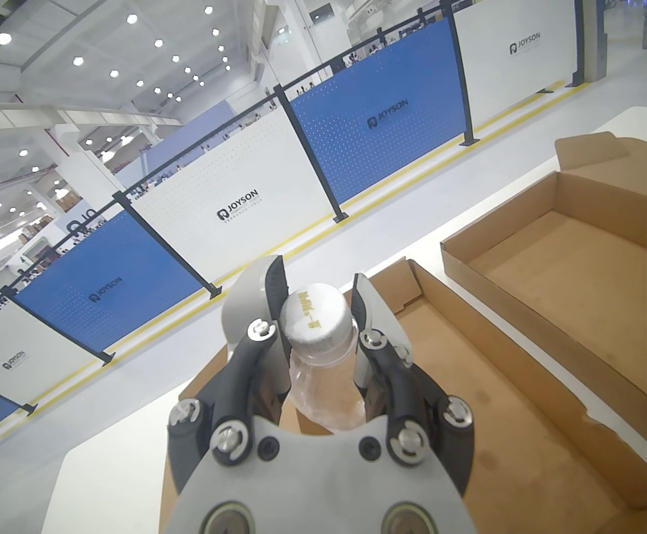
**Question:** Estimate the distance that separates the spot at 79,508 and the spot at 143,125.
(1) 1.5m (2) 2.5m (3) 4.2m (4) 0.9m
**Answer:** 3

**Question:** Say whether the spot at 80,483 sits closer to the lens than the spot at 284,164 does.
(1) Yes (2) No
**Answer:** 1

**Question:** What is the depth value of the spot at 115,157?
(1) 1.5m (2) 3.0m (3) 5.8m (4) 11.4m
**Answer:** 2

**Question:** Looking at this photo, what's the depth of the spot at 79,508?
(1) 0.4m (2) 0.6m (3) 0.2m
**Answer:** 1

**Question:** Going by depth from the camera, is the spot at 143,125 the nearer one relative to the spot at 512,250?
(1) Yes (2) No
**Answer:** 2

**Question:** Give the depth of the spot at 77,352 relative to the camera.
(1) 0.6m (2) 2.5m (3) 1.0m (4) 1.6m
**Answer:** 2

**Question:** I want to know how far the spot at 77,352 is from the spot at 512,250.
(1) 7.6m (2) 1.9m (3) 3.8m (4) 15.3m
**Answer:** 3

